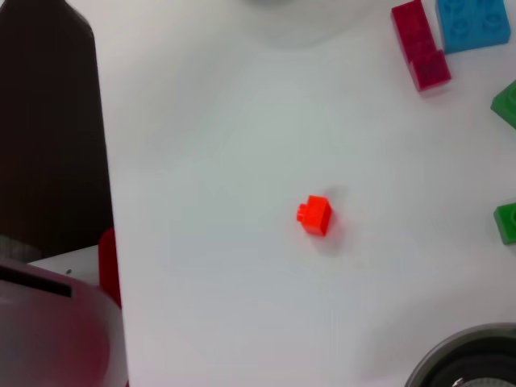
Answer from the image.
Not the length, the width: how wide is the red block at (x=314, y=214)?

About 16mm across.

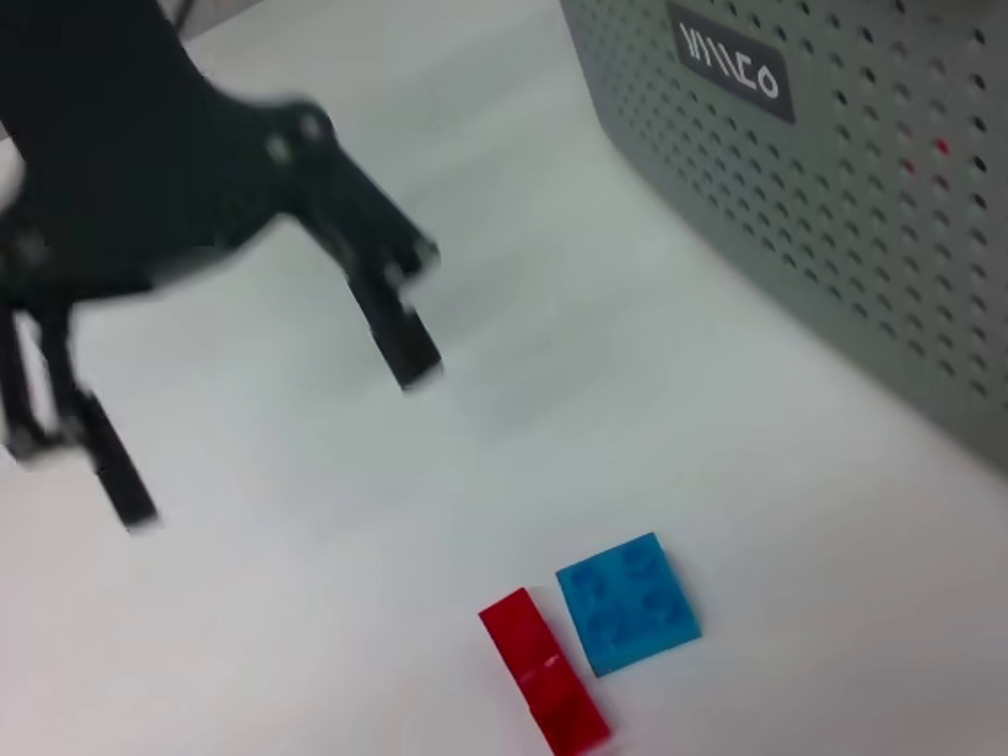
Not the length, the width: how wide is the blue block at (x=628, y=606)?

About 31mm across.

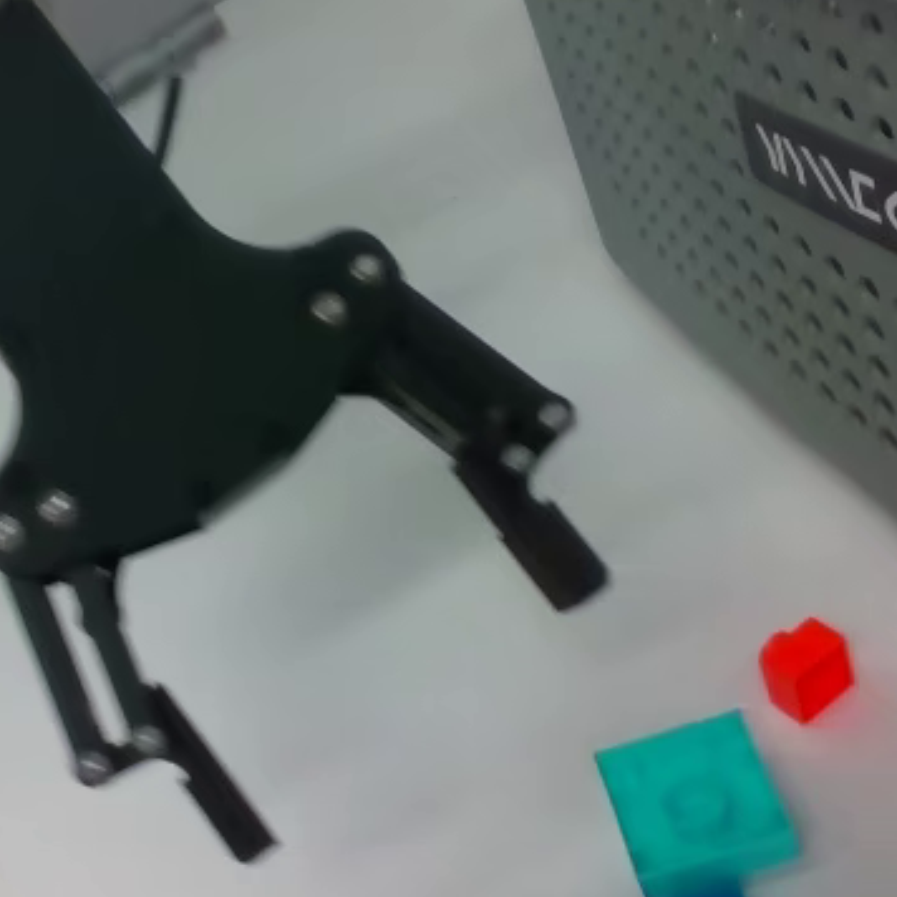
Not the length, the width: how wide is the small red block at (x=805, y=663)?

About 19mm across.

